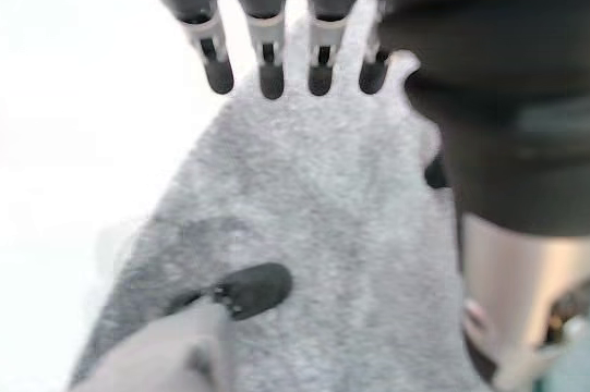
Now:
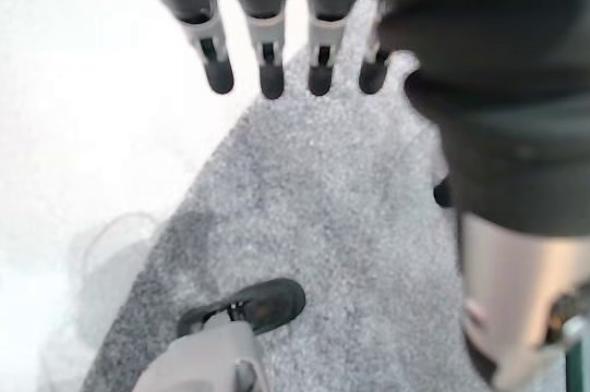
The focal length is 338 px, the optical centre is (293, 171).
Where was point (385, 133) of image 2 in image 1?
[372, 116]
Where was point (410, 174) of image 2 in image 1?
[398, 157]
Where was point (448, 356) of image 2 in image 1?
[443, 337]
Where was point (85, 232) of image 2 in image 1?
[73, 223]
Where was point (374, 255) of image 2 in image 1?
[363, 238]
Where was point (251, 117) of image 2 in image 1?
[234, 104]
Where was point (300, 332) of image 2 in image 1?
[288, 316]
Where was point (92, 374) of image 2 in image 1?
[82, 358]
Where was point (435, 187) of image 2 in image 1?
[426, 169]
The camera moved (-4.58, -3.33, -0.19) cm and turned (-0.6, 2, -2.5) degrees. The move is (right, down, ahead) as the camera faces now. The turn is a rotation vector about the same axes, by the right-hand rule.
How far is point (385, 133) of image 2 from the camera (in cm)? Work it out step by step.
In image 1: (372, 116)
Lens distortion: small
Corrected for the turn = (372, 116) rotated by (0.6, -2, 2.5) degrees = (362, 116)
Disparity in x = 362 - 385 = -23 px
Pixels from centre = 362 - 293 = 69 px
Depth = (focal length × move right - pixels from centre × move ahead) / disparity = (338 × (-4.58) - 69 × (-0.19)) / (-23) = (-1548.04 - (-13.11)) / (-23) = -1534.93 / (-23) = 66.7 cm
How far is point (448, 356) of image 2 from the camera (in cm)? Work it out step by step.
In image 1: (443, 337)
Lens distortion: small
Corrected for the turn = (443, 337) rotated by (0.6, -2, 2.5) degrees = (421, 336)
Disparity in x = 421 - 448 = -27 px
Pixels from centre = 421 - 293 = 128 px
Depth = (focal length × move right - pixels from centre × move ahead) / disparity = (338 × (-4.58) - 128 × (-0.19)) / (-27) = (-1548.04 - (-24.32)) / (-27) = -1523.72 / (-27) = 56.4 cm
